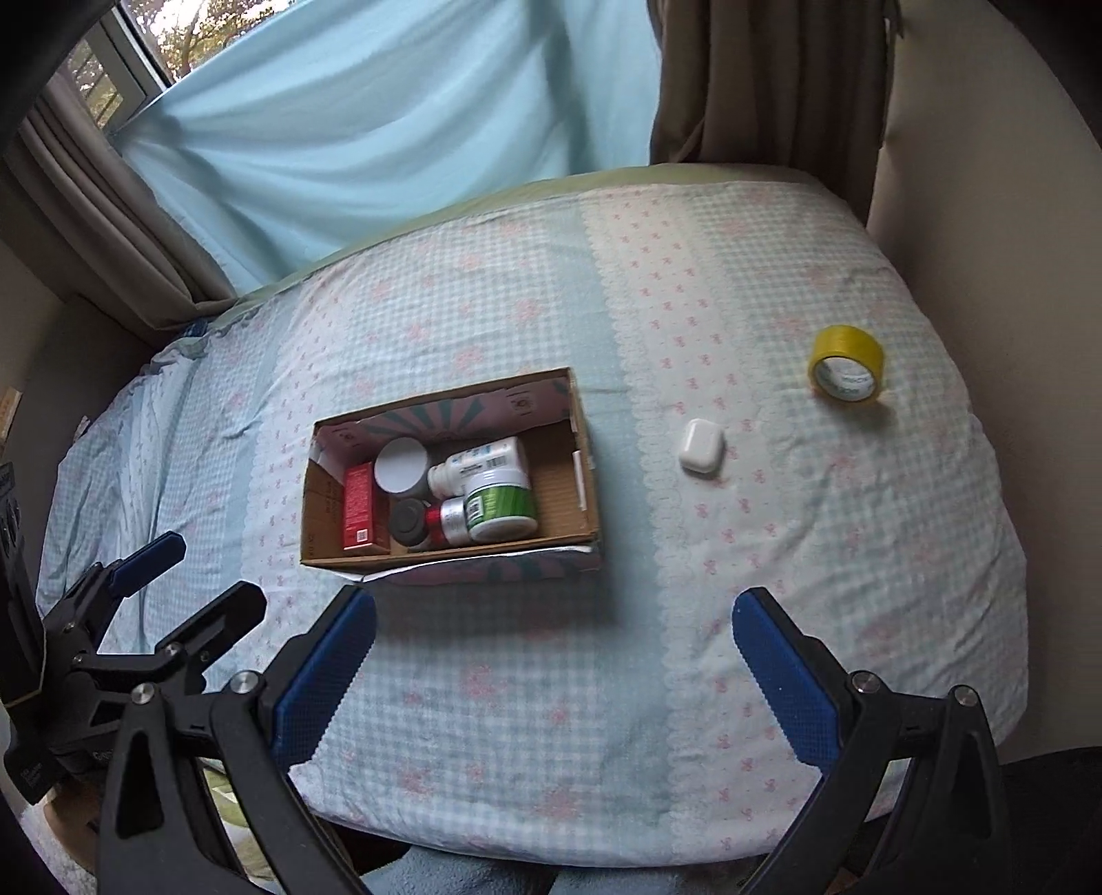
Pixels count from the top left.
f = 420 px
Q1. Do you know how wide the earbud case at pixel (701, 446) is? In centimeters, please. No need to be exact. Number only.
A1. 4

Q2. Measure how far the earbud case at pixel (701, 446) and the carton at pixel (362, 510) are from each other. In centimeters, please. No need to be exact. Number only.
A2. 38

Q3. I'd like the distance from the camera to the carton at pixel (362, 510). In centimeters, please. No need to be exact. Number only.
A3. 45

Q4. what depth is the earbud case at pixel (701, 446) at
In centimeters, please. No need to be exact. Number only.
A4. 42

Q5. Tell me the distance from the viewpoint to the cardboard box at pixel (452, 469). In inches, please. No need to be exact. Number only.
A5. 17

